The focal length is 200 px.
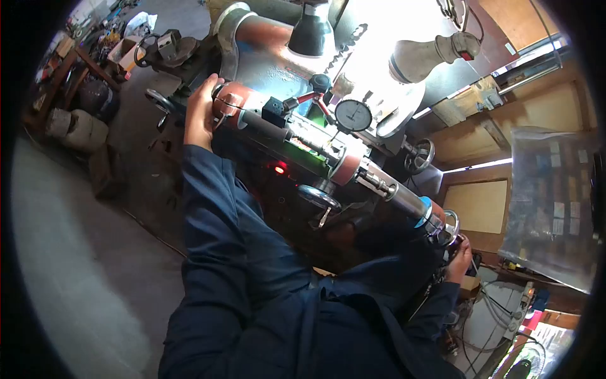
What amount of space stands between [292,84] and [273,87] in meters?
0.059

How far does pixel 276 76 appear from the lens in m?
0.428

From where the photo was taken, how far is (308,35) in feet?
0.793

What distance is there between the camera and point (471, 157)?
0.918 meters

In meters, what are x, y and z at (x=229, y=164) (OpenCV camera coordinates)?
(-0.154, -0.056, 0.352)

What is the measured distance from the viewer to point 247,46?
342 millimetres

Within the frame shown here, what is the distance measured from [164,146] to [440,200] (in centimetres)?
188.2

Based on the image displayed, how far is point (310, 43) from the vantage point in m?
0.249

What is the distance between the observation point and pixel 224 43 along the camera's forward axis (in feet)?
1.118

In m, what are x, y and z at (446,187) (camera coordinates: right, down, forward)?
(1.059, -0.049, 1.226)

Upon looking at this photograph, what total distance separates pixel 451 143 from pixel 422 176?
40.7 centimetres

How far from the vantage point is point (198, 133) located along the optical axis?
28.6 centimetres

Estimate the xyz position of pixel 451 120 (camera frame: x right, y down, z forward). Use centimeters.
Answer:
(58.0, -29.7, 59.4)

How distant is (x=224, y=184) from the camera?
12.99 inches

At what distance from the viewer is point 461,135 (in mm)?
831

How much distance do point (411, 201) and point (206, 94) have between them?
45.5 cm
